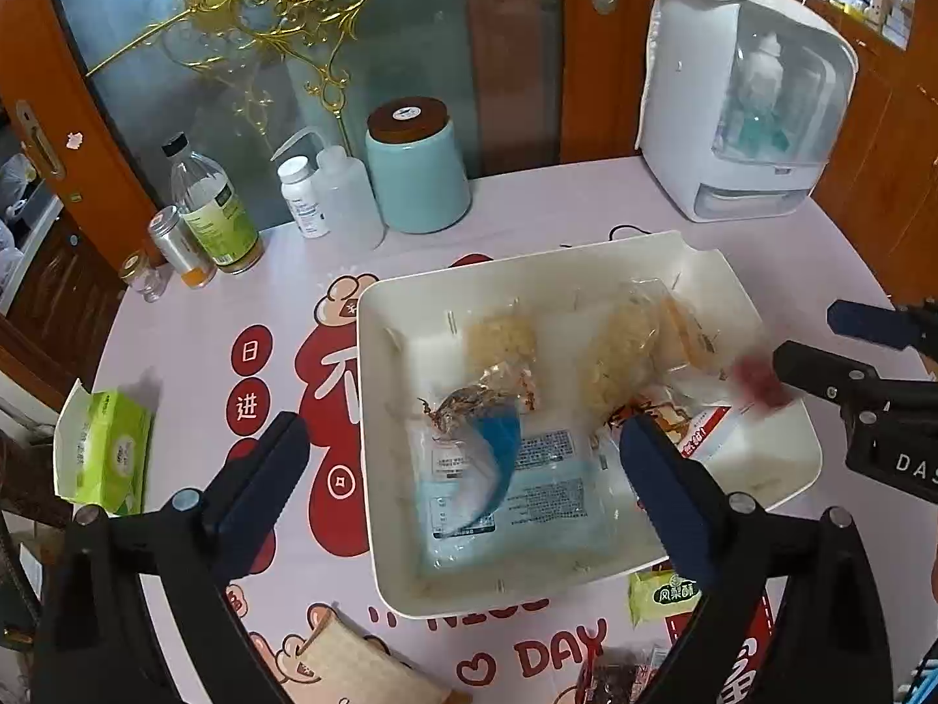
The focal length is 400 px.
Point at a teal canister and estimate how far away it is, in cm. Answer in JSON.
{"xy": [417, 169], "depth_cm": 39.5}
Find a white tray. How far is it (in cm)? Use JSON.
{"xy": [410, 343], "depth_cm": 37.2}
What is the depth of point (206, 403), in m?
0.358
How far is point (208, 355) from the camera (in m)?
0.395
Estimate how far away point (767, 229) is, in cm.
42.6
